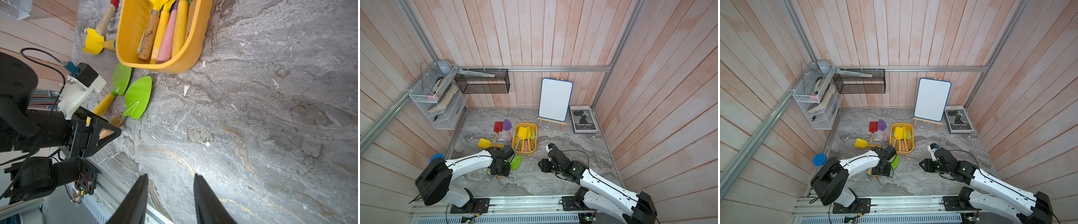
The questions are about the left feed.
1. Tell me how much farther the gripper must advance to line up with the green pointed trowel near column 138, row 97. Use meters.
0.194 m.
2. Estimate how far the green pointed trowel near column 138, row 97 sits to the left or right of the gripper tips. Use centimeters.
Left: 7.4 cm.
